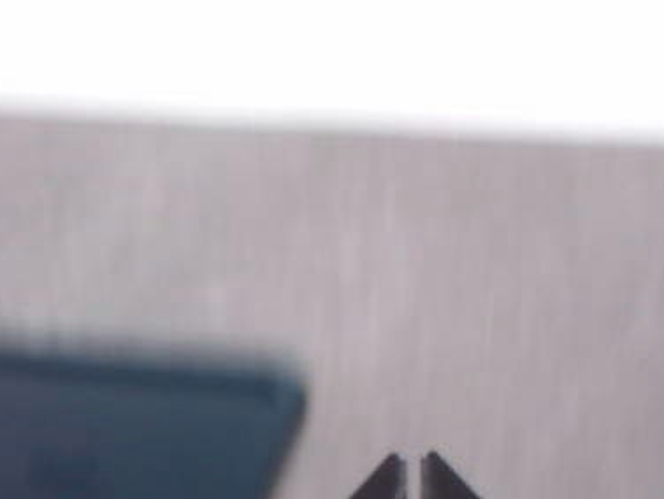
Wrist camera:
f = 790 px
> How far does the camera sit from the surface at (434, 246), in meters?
0.502
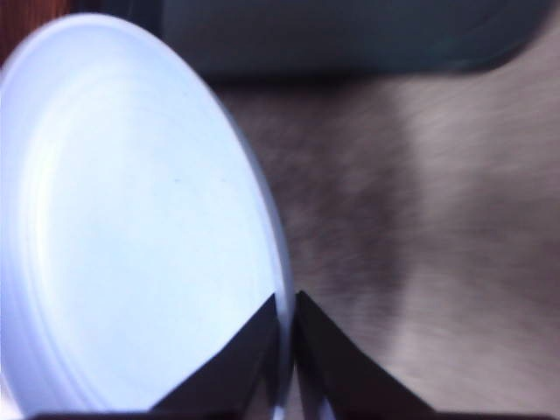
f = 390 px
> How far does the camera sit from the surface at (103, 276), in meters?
0.189
